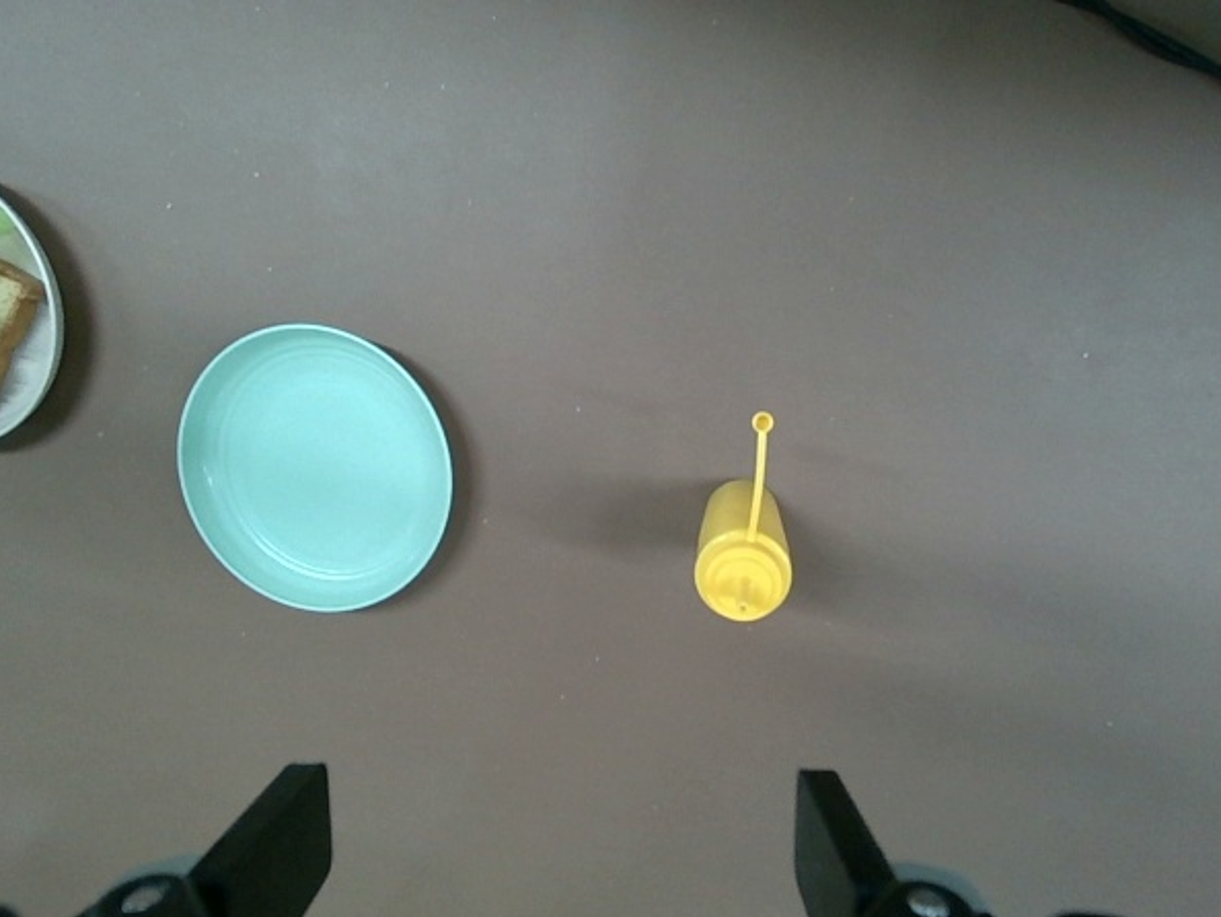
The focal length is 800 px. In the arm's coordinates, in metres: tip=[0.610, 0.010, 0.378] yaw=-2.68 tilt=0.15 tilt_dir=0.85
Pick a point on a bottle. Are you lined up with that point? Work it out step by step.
Bottle: at (747, 556)
Where the gripper would land: (680, 488)
Error right in the picture: about 0.040 m
Error up in the picture: about -0.007 m
Picture right, in the arm's axes = (cos(yaw), sin(yaw)) = (cos(-2.68), sin(-2.68)) = (-0.895, -0.445)
Picture up, in the arm's axes = (-sin(yaw), cos(yaw)) = (0.445, -0.895)
Move = error right * picture right + error up * picture up = 0.040 * (-0.895, -0.445) + (-0.007) * (0.445, -0.895) = (-0.039, -0.012) m
Goal = tip + move = (0.610, 0.010) + (-0.039, -0.012) = (0.571, -0.002) m
Distance to move = sqrt((-0.039)^2 + (-0.012)^2) = 0.041 m
Lined up (within 0.02 m)? 0.041 >= 0.02, so no
